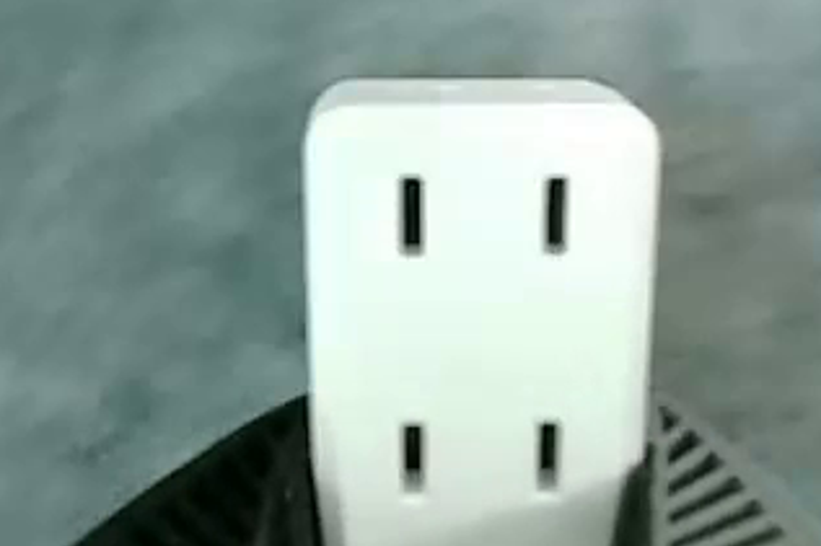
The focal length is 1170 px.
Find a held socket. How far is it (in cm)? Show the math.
Position in the image: (477, 288)
Endpoints: (309, 370), (648, 370)
Apparent span = 648 − 309 = 339 px
Real span ≈ 3.1 cm
Depth = focal length × real span ÷ apparent span = 1170 × 3.1 ÷ 339 = 10.7 cm
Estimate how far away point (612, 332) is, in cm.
10.3
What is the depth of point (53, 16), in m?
0.113
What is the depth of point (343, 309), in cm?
10.4
